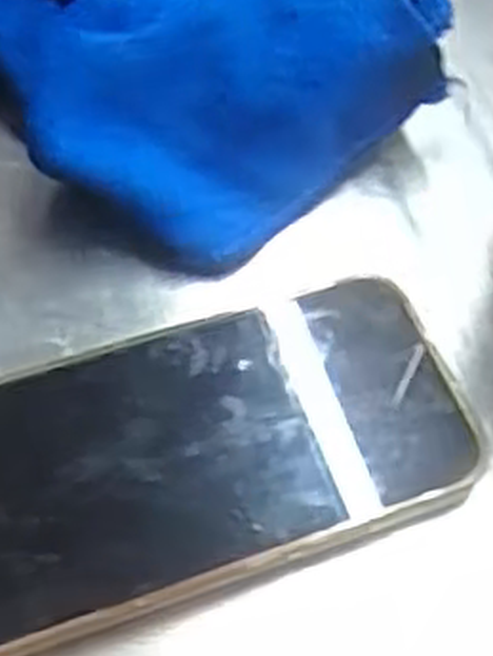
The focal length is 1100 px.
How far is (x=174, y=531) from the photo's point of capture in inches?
11.38

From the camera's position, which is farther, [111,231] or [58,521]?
[111,231]

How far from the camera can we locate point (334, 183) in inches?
14.35

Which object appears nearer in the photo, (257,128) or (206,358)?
(206,358)

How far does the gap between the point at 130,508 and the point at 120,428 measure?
0.080ft

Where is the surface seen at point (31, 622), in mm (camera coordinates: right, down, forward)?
(-54, 74, 272)

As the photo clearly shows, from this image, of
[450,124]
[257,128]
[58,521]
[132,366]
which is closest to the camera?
[58,521]

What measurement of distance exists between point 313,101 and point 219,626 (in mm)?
166

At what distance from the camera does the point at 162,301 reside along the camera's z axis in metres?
0.347

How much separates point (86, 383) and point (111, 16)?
0.113 metres

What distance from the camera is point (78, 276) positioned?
1.135 feet

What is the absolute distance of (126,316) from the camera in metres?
0.342

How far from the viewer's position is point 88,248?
0.351 metres

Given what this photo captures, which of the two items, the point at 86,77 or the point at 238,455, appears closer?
the point at 238,455

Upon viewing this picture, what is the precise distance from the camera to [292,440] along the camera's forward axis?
30.8 centimetres

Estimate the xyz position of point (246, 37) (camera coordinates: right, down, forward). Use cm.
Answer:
(0.0, -8.8, 34.9)

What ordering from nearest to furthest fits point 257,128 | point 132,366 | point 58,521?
point 58,521
point 132,366
point 257,128

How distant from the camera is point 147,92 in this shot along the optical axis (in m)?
0.343

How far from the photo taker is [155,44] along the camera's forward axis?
1.129 feet

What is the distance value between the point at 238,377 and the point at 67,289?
0.211 feet

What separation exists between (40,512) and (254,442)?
0.061 meters

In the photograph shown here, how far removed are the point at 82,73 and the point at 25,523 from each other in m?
0.138

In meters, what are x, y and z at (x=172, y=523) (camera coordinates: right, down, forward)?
(-0.020, 0.052, 0.291)
